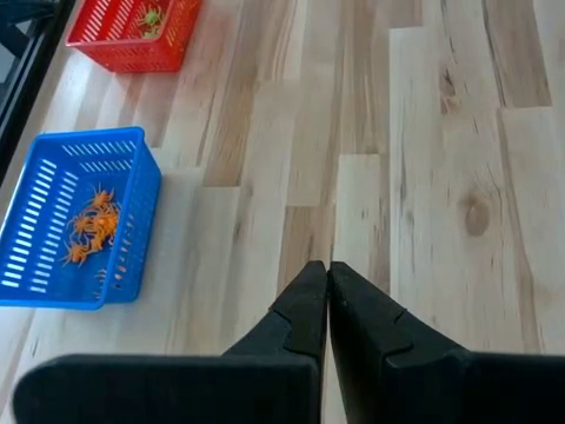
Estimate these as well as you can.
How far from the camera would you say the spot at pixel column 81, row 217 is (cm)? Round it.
It's roughly 37 cm from the lens.

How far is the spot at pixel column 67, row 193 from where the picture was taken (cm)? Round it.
That's 38 cm.

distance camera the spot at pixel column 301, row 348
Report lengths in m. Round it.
It's roughly 0.06 m from the lens.

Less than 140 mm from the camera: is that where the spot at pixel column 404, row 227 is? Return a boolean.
False

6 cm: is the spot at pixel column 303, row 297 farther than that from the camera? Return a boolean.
True

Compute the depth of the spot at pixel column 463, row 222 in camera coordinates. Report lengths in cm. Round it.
That's 29 cm.

